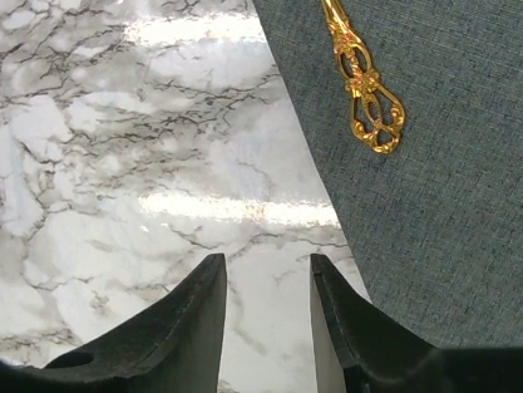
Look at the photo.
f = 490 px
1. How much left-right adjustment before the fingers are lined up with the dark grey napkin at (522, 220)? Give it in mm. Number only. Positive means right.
114
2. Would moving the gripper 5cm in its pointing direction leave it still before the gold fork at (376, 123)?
Yes
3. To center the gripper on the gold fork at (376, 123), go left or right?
right
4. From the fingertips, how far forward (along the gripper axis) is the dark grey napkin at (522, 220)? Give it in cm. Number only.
5.6
